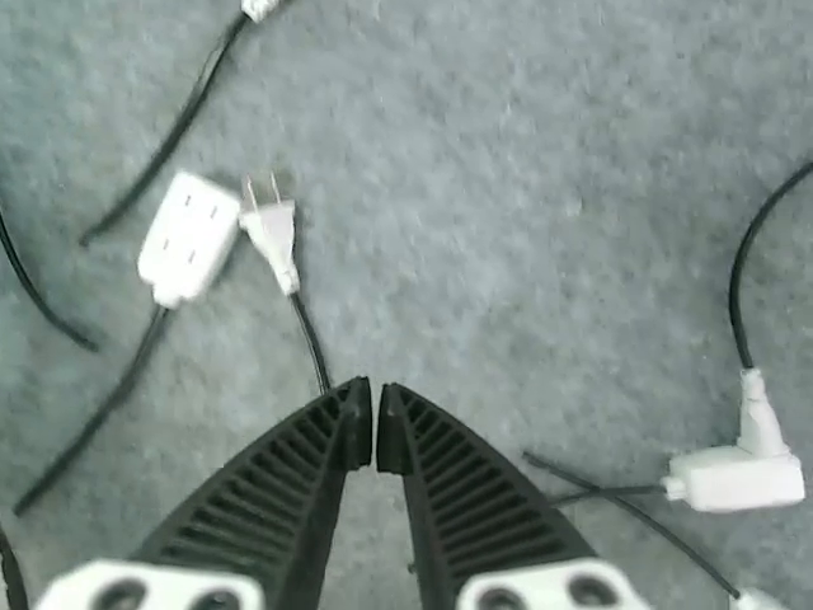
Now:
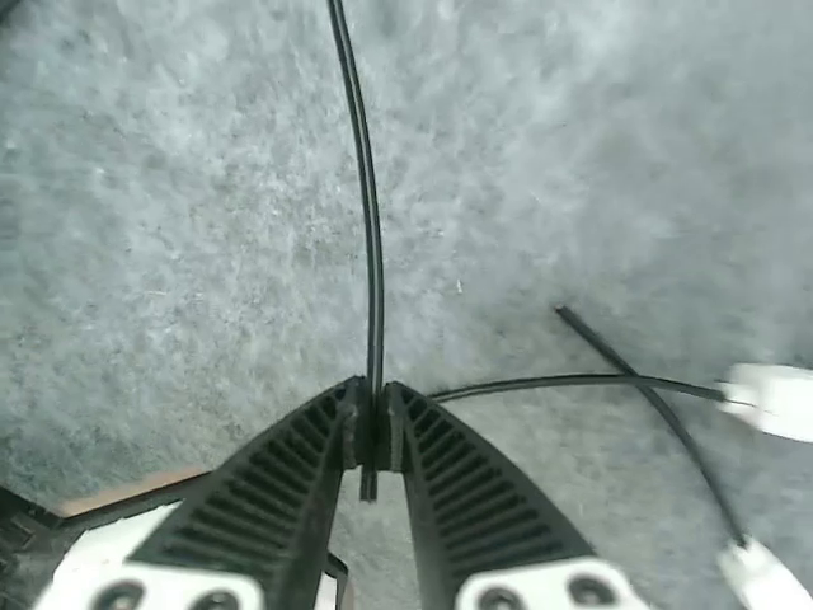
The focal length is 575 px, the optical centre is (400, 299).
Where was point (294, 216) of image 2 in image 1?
hidden
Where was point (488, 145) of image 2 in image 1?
[437, 366]
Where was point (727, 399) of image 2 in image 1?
[668, 490]
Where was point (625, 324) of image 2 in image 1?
[576, 454]
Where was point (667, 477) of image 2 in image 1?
[656, 558]
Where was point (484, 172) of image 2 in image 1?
[440, 382]
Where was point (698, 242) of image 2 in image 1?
[604, 385]
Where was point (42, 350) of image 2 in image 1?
hidden
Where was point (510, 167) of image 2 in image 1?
[455, 374]
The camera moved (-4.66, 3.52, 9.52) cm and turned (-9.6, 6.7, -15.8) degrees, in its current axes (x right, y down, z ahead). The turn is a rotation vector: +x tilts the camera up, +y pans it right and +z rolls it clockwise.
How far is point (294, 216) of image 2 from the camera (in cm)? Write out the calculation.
In image 1: hidden, so can't triangulate
Estimated depth ≈ 19.1 cm
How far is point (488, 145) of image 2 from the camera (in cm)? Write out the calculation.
In image 1: (437, 366)
Lens distortion: small
Without the rotation = (437, 366) rotated by (9.6, -6.7, 15.8) degrees = (364, 269)
Parallax in x = 364 − 488 = -124 px
Pixels from centre = 364 − 400 = -36 px
Depth = (focal length × move right − pixels from centre × move ahead) ÷ parallax = (575 × (-4.66) − (-36) × 9.52) ÷ (-124) = (-2679.5 − (-342.72)) ÷ (-124) = -2336.78 ÷ (-124) = 18.8 cm
